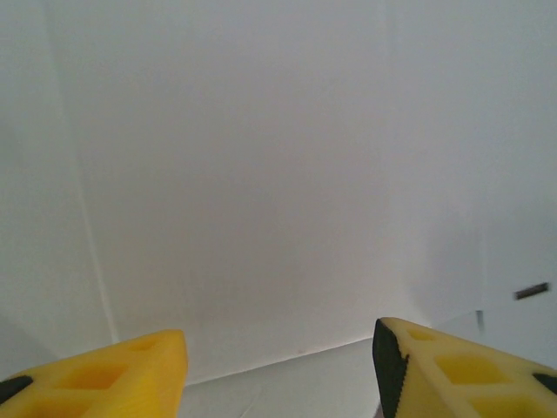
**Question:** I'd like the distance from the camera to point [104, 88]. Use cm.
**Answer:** ~10.3cm

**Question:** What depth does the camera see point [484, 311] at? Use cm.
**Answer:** ~14.8cm

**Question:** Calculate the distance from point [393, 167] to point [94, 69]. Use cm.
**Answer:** ~10.7cm

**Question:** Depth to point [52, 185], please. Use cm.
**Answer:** ~10.2cm

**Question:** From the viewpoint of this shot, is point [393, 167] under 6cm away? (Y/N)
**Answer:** N

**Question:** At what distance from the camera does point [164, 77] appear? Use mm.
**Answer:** ~107mm

